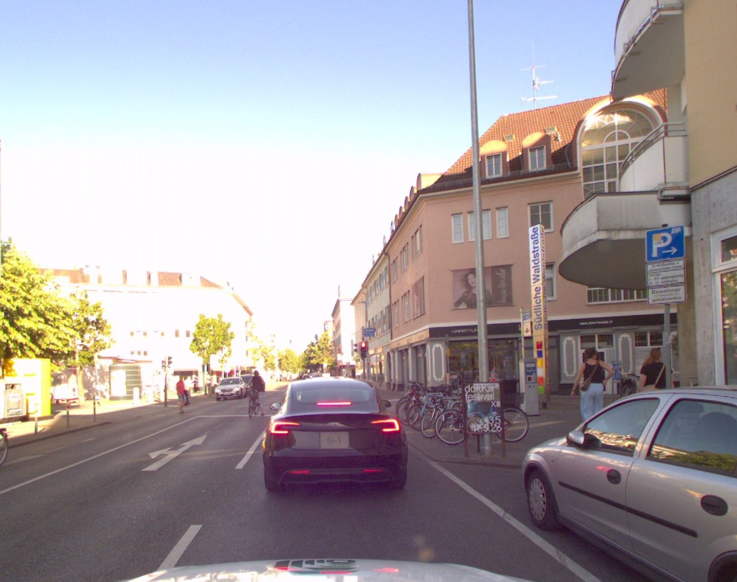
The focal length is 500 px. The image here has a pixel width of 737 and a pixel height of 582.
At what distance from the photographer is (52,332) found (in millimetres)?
19710

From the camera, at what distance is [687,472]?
296 centimetres

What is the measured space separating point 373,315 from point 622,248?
134ft

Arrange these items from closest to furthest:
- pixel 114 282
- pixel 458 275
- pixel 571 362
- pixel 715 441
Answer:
pixel 715 441 → pixel 571 362 → pixel 458 275 → pixel 114 282

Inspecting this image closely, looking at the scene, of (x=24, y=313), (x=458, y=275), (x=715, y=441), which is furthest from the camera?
(x=458, y=275)

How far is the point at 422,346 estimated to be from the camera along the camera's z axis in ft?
100

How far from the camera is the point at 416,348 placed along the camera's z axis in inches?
1288

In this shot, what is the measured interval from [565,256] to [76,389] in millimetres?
33646

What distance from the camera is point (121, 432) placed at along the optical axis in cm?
1378

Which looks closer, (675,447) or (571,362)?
(675,447)

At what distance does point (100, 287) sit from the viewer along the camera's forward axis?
7422cm

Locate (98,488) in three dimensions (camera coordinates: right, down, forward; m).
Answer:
(-3.75, 2.67, 6.18)

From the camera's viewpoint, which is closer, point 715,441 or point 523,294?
point 715,441

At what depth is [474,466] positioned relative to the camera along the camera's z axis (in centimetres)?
768

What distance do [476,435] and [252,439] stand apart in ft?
17.2

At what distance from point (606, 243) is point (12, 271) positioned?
20522 millimetres

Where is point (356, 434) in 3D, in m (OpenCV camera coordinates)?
(-0.15, 1.64, 5.58)

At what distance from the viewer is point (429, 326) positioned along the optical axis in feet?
91.6

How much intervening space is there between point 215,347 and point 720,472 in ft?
141

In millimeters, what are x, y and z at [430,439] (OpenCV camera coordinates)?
(1298, 3189, 10684)

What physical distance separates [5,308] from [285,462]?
55.9 ft

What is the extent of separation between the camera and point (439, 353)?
2753 cm

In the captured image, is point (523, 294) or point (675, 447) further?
point (523, 294)
